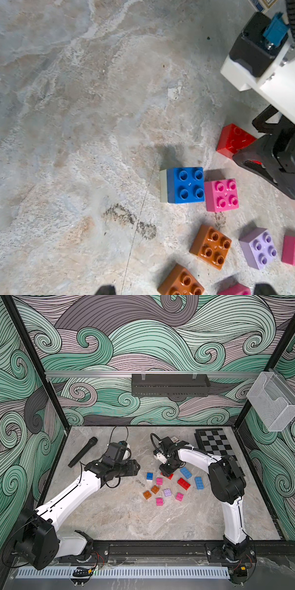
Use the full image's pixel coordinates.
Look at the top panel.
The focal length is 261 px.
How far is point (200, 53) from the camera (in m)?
0.327
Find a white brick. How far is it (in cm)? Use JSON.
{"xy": [163, 186], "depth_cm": 26.9}
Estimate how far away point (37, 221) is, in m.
0.228
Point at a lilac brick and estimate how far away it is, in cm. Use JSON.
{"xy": [258, 248], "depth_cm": 29.5}
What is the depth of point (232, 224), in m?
0.309
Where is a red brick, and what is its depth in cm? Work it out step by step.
Pixel: (235, 140)
Edges: (225, 156), (242, 129)
Size in pixels = √((242 − 225)² + (156 − 129)²) = 32 px
True size ≈ 3.7 cm
Distance from the camera = focal length × true size / size in pixels = 261 × 3.7 / 32 = 30.2 cm
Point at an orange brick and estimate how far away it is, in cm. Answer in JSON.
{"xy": [181, 290], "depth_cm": 25.1}
